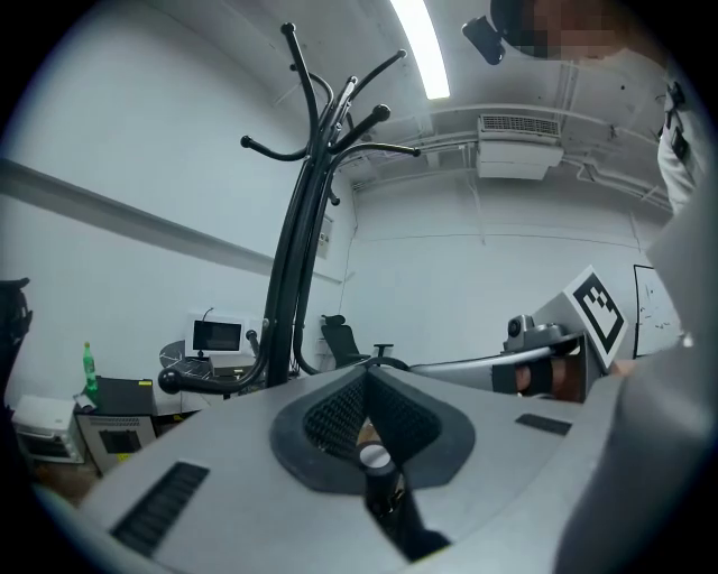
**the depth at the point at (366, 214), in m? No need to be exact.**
About 2.46 meters.

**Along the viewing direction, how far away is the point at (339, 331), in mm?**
It's 2001 millimeters away.

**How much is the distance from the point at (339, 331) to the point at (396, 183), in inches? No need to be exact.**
I'd say 90 inches.

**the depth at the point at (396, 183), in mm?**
Depth: 2319 millimeters.

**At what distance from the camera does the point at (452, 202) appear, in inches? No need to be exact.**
Its depth is about 76 inches.

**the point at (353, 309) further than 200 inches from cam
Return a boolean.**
False

